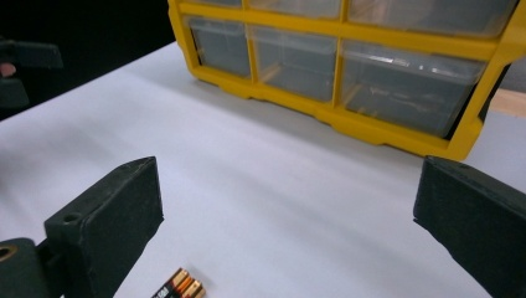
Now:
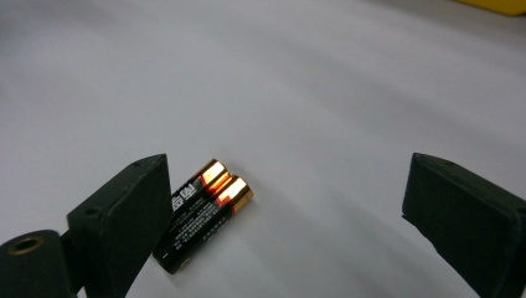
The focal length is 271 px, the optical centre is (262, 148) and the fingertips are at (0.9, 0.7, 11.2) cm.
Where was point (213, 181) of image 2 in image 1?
[179, 284]
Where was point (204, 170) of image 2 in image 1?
[173, 277]
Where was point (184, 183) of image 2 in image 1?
[160, 286]
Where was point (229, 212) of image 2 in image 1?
out of view
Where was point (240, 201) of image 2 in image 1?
[196, 297]
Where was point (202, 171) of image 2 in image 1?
[172, 278]
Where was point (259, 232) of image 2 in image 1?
out of view
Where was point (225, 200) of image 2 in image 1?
[186, 296]
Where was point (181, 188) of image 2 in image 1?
[159, 290]
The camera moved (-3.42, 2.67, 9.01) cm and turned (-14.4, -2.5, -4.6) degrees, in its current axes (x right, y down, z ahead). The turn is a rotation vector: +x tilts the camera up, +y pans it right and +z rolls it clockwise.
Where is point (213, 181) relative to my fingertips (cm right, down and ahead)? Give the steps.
Match in image 1: (179, 284)
Lens distortion: small
With the camera's turn undone = (179, 284) rotated by (14.4, 2.5, 4.6) degrees = (191, 200)
Disparity in x = 191 - 213 = -22 px
Pixels from centre = 191 - 262 = -71 px
Depth = (focal length * move right - pixels from centre * move ahead) / disparity = (271 * (-3.42) - (-71) * 9.01) / (-22) = (-926.82 - (-639.71)) / (-22) = -287.11 / (-22) = 13.1 cm
Right of the camera = (x - centre x) * depth / focal length = (213 - 262) * 13.1 / 271 = -2.4 cm
Down from the camera = (y - centre y) * depth / focal length = (181 - 148) * 13.1 / 271 = 1.6 cm
From the fingertips = (right, down, depth) - fingertips = (-2.4, 1.6, 13.1) - (0.9, 0.7, 11.2) = (-3.3, 0.9, 1.9) cm
Between the fingers? maybe
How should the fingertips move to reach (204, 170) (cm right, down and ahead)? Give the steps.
Match in image 1: (173, 277)
Lens distortion: small
With the camera's turn undone = (173, 277) rotated by (14.4, 2.5, 4.6) degrees = (186, 194)
Disparity in y = 194 - 170 = 24 px
Pixels from centre = 194 - 148 = 46 px
Depth = (focal length * move down - pixels from centre * move ahead) / disparity = (271 * 2.67 - 46 * 9.01) / 24 = (723.57 - 414.46) / 24 = 309.11 / 24 = 12.9 cm
Right of the camera = (x - centre x) * depth / focal length = (204 - 262) * 12.9 / 271 = -2.8 cm
Down from the camera = (y - centre y) * depth / focal length = (170 - 148) * 12.9 / 271 = 1.0 cm
From the fingertips = (right, down, depth) - fingertips = (-2.8, 1.0, 12.9) - (0.9, 0.7, 11.2) = (-3.7, 0.3, 1.7) cm
Between the fingers? maybe
